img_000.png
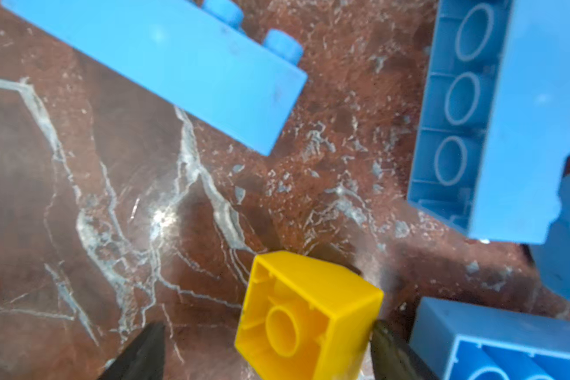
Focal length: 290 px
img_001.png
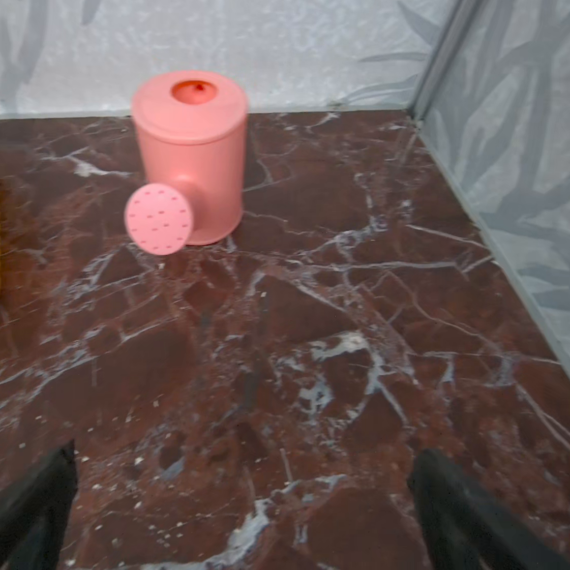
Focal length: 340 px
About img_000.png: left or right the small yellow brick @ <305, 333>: right
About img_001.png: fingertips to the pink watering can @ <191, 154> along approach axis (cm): 21
